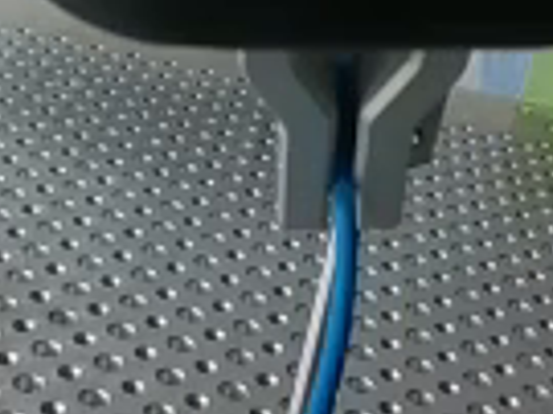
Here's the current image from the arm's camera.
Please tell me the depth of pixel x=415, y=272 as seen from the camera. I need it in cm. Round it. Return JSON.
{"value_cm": 49}

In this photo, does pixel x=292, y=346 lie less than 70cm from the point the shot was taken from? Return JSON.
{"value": true}

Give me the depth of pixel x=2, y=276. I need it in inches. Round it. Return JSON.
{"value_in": 17}

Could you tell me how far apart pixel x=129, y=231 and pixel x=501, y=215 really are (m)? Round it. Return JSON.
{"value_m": 0.18}

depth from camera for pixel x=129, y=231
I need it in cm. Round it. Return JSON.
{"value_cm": 47}

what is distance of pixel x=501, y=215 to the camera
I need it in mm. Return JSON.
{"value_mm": 557}

